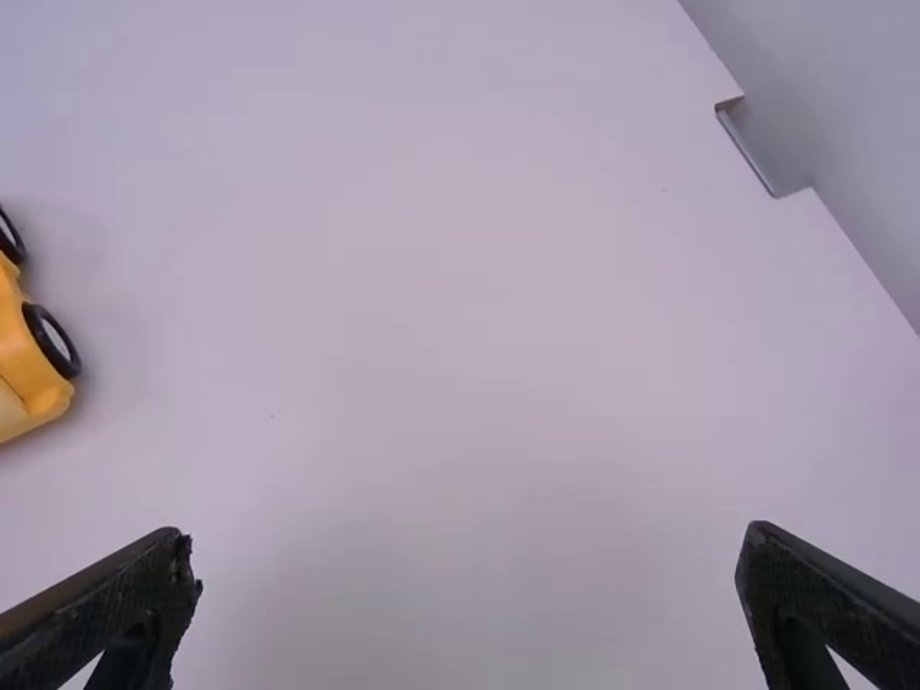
the vehicle at pixel <39, 360> camera depth - 169 millimetres.
the vehicle at pixel <39, 360> left-right relation to gripper - Left.
